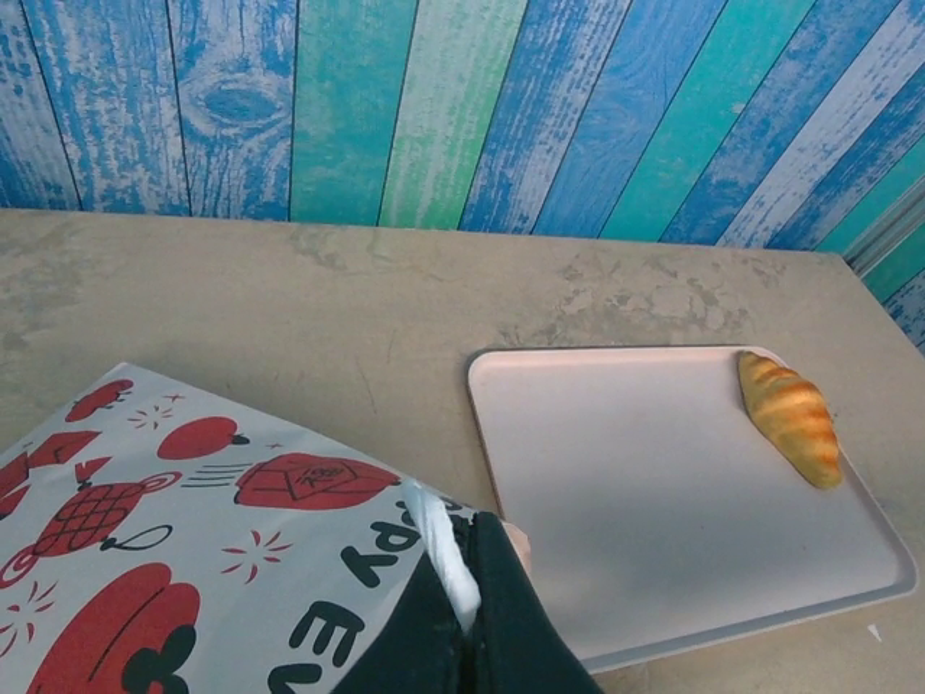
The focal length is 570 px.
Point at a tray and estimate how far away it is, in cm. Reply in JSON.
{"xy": [680, 538], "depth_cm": 46.7}
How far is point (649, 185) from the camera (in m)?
0.676
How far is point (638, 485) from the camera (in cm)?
49.0
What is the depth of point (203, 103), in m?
0.486
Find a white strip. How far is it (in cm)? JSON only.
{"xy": [428, 512], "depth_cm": 8.2}
